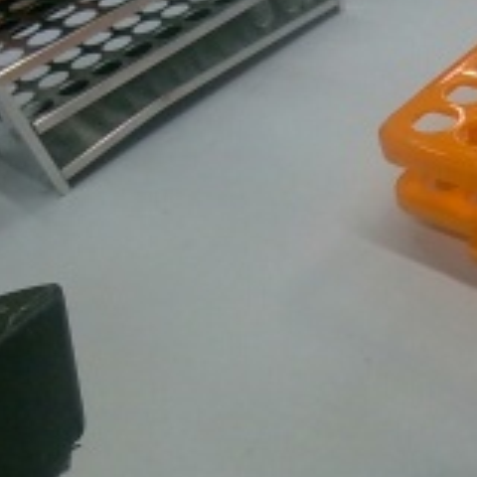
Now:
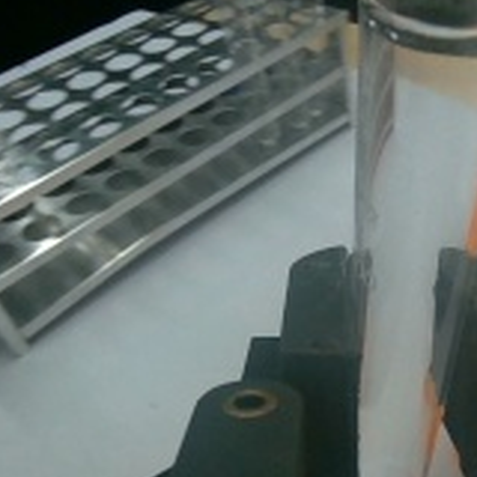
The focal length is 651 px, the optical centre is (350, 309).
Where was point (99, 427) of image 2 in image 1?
[123, 230]
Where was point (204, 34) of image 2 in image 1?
out of view
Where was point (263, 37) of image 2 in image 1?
out of view
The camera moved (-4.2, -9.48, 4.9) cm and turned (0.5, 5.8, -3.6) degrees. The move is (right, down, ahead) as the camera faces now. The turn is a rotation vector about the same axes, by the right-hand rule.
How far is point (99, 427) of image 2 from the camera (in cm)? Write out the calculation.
Match in image 1: (123, 230)
Lens distortion: small
Without the rotation = (123, 230) rotated by (-0.5, -5.8, 3.6) degrees = (52, 216)
Disparity in y = 216 − 427 = -211 px
Pixels from centre = 216 − 309 = -93 px
Depth = (focal length × move down − pixels from centre × move ahead) ÷ disparity = (651 × (-9.48) − (-93) × 4.9) ÷ (-211) = (-6171.48 − (-455.7)) ÷ (-211) = -5715.78 ÷ (-211) = 27.1 cm
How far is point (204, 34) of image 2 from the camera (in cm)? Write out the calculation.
Match in image 1: out of view, so can't triangulate
Depth ≈ 35.9 cm
